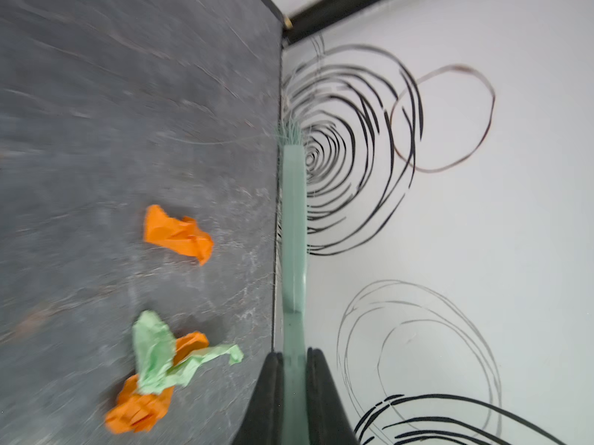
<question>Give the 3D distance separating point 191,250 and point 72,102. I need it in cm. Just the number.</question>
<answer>14.2</answer>
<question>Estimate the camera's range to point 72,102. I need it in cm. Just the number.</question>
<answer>18.2</answer>
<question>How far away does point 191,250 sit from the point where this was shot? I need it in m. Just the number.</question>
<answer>0.247</answer>
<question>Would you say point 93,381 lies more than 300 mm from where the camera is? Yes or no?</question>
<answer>no</answer>
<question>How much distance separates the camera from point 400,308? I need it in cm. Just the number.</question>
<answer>32.9</answer>
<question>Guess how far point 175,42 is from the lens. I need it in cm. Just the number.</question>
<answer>24.8</answer>
